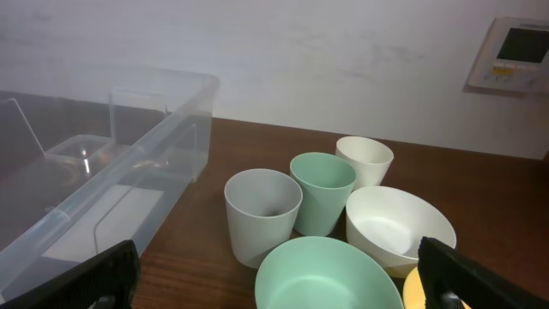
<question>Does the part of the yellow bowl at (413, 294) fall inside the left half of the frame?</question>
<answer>No</answer>
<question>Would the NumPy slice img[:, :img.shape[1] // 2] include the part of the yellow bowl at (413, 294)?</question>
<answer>No</answer>
